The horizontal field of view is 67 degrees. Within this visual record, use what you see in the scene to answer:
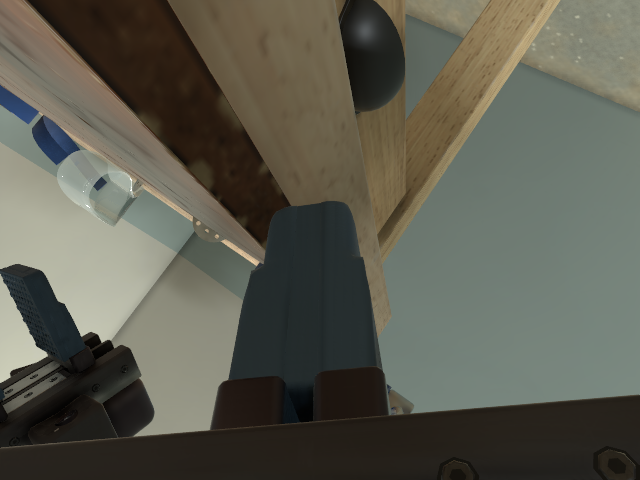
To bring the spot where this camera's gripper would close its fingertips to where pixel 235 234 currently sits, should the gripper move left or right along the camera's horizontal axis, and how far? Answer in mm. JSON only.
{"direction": "left", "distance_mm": 32}

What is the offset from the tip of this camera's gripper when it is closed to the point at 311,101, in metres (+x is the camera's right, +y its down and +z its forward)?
(-0.003, -0.049, 0.020)

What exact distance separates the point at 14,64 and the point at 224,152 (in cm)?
7.1

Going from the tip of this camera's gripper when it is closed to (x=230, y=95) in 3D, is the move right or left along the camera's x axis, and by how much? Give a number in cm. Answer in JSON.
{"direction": "left", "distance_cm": 2.2}

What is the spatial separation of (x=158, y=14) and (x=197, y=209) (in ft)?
0.37

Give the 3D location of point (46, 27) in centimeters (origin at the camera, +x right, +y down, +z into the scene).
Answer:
(-3.6, -2.8, 6.3)

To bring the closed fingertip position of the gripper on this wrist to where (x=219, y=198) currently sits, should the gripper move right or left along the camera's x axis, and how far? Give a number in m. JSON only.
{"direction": "left", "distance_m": 0.026}

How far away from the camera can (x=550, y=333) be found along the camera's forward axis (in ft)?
3.57

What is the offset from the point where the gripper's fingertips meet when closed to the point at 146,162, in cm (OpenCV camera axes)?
(-5.3, -2.8, 1.3)

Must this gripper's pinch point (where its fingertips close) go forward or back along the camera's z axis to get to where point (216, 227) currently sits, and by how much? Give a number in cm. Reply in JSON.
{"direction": "forward", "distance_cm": 7.8}

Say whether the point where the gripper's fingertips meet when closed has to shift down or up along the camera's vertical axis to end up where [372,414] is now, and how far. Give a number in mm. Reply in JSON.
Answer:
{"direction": "down", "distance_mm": 21}

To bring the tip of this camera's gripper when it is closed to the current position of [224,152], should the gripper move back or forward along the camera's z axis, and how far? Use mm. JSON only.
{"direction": "back", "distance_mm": 21}

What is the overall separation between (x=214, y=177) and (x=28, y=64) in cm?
5.0

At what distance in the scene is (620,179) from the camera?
1.17 meters

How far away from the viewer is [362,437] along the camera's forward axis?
0.06m

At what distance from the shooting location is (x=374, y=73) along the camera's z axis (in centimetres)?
27.0

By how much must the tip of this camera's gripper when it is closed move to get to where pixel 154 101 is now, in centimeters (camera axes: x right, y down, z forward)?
(-3.0, -2.9, -4.7)

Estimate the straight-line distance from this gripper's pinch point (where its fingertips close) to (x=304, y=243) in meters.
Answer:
0.03

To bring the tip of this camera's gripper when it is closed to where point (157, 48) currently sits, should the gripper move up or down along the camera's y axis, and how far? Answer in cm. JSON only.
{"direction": "up", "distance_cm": 3.7}

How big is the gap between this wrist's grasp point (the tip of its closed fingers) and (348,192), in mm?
102
